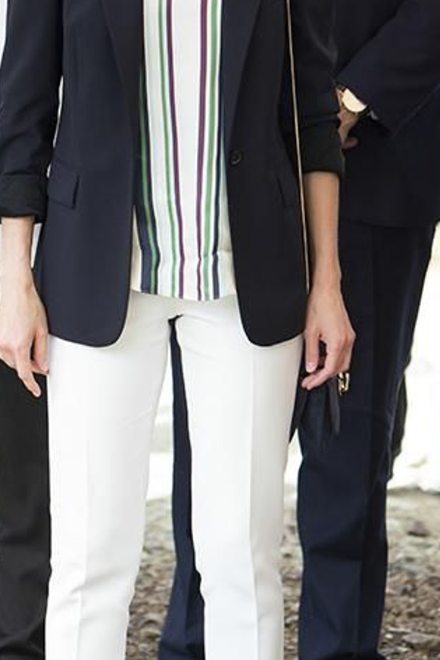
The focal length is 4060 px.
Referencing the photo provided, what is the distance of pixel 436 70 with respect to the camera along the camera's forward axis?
7.91m

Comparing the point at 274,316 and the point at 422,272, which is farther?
the point at 422,272

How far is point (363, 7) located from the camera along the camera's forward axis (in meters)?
7.94

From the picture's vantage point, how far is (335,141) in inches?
268

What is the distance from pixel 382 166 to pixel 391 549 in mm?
3404

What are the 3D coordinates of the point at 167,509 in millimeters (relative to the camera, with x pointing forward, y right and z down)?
(11822, -152, 523)

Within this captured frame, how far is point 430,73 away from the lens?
7885 millimetres

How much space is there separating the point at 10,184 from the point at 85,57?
271mm

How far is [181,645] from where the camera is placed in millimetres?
8090

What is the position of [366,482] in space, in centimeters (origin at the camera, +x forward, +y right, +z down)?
(805, 29, 30)

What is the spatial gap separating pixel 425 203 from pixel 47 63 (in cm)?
160

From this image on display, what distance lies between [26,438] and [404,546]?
127 inches

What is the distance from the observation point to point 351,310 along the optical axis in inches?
311

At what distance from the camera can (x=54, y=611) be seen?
6619 millimetres

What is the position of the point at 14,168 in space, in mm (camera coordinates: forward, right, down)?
(6583, -333, -262)

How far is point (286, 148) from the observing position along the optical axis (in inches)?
267

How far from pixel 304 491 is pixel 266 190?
70.2 inches

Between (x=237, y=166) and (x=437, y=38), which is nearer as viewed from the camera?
(x=237, y=166)

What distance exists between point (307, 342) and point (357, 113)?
1.20 meters

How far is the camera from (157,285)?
21.2 ft
